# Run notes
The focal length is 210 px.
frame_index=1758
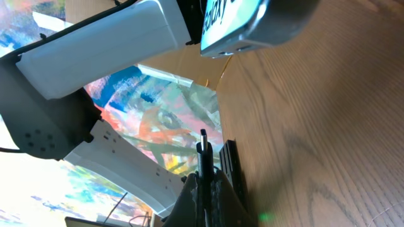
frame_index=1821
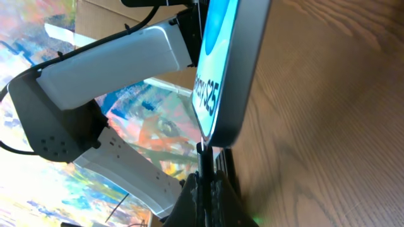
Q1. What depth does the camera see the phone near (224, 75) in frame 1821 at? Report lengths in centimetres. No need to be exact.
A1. The z-distance from the camera to the phone near (224, 75) in frame 1821 is 5 centimetres.

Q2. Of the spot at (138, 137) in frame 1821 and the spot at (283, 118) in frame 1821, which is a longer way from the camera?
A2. For the spot at (138, 137) in frame 1821 versus the spot at (283, 118) in frame 1821, the deeper object is the spot at (138, 137) in frame 1821.

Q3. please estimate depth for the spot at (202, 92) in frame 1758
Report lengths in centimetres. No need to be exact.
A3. The z-distance from the camera to the spot at (202, 92) in frame 1758 is 94 centimetres.

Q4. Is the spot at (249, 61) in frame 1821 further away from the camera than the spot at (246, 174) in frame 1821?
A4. Nope.

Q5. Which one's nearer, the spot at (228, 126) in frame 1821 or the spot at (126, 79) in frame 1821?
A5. Of the two, the spot at (228, 126) in frame 1821 and the spot at (126, 79) in frame 1821, the one nearest the camera is the spot at (228, 126) in frame 1821.

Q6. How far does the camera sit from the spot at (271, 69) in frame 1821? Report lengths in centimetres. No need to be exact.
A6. The depth of the spot at (271, 69) in frame 1821 is 53 centimetres.

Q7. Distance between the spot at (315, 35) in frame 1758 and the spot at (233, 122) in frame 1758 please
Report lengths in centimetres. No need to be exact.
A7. From the spot at (315, 35) in frame 1758 to the spot at (233, 122) in frame 1758 it is 32 centimetres.

